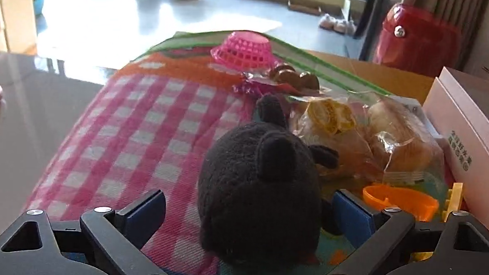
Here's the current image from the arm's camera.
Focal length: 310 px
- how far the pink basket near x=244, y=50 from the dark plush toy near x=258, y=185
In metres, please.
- About 0.234 m apart.
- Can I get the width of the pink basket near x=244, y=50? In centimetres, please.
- The pink basket near x=244, y=50: about 7.0 cm.
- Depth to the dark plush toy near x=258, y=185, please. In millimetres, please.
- The camera is 137 mm from the dark plush toy near x=258, y=185.
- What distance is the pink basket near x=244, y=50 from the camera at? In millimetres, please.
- I'd say 346 mm.
